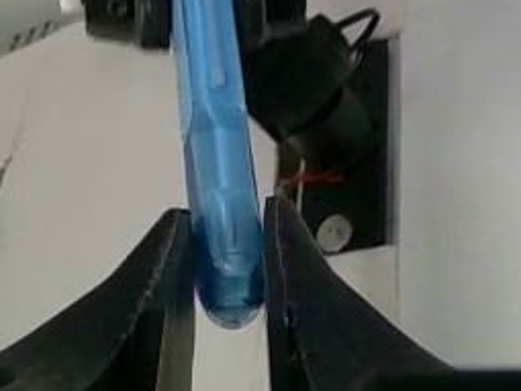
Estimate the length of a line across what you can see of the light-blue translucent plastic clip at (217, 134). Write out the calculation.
True span ≈ 1.2 cm
Edge pixels: (183, 138), (248, 131)
Span in the image = √((248 - 183)² + (138 - 131)²) = 65 px
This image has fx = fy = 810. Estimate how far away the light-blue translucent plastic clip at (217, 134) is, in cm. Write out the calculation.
Depth = focal length · true span / span in the image = 810 · 1.2 / 65 = 15.0 cm
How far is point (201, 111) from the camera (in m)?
0.151
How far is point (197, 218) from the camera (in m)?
0.140
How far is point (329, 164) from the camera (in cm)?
61.7
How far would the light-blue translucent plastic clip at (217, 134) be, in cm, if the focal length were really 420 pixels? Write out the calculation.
Depth = focal length · true span / span in the image = 420 · 1.2 / 65 = 7.8 cm
